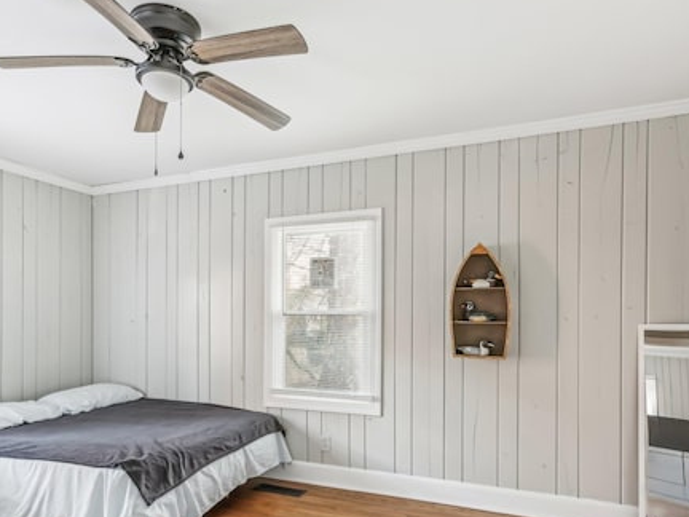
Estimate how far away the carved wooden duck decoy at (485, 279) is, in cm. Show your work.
Edge pixels: (470, 281), (502, 278)
Actual size ≈ 21.4 cm
Size in pixels = √((502 - 470)² + (281 - 278)²) = 32 px
Focal length ≈ 510 px
Depth = focal length × actual size / size in pixels = 510 × 21.4 / 32 = 341.1 cm
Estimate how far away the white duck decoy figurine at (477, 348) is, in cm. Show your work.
Edge pixels: (456, 348), (494, 348)
Actual size ≈ 25.0 cm
Size in pixels = 494 - 456 = 38 px
Depth = focal length × actual size / size in pixels = 510 × 25.0 / 38 = 335.5 cm
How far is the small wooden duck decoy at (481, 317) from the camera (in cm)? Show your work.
Edge pixels: (467, 317), (496, 317)
Actual size ≈ 19.1 cm
Size in pixels = 496 - 467 = 29 px
Depth = focal length × actual size / size in pixels = 510 × 19.1 / 29 = 335.9 cm
